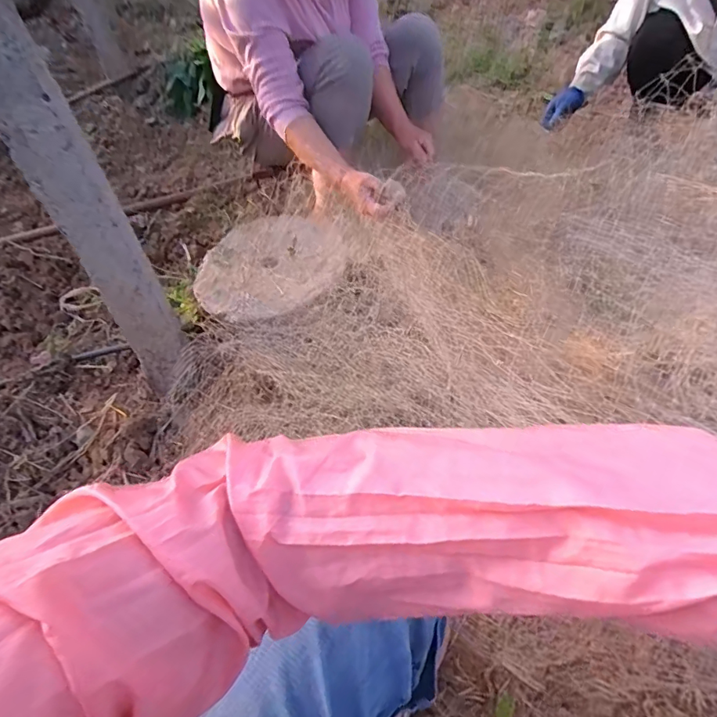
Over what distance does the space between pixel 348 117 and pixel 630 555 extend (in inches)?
41.59

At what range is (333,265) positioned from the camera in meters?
1.00

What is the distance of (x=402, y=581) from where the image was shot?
19.9 centimetres

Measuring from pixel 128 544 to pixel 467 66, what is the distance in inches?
106.06

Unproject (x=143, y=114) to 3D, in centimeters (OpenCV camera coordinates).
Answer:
(-91.5, -103.8, 202.5)

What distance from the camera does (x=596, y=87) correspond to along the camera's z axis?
150.5 centimetres

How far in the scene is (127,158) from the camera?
1.81 meters

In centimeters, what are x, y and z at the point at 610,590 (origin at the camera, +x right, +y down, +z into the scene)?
(8.5, 7.9, 16.1)

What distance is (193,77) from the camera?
1948 mm

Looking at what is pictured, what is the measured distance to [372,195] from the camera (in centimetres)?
91.0

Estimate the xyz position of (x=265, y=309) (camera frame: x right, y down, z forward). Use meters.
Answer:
(-0.201, -0.106, 1.033)

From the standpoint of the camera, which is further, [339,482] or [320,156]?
[320,156]

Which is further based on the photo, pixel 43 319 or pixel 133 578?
pixel 43 319

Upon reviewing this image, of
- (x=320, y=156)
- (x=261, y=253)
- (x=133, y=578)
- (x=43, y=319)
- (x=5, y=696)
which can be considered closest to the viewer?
(x=5, y=696)

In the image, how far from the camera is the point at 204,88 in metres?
2.00

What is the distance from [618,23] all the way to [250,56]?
1164 mm

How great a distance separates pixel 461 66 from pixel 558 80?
1.805 ft

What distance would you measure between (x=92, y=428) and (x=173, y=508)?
3.109 ft

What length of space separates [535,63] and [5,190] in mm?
2191

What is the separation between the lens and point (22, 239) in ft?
4.65

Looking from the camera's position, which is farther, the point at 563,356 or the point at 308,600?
the point at 563,356

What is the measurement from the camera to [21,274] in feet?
4.20

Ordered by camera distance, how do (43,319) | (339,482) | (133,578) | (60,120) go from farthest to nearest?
(43,319)
(60,120)
(339,482)
(133,578)
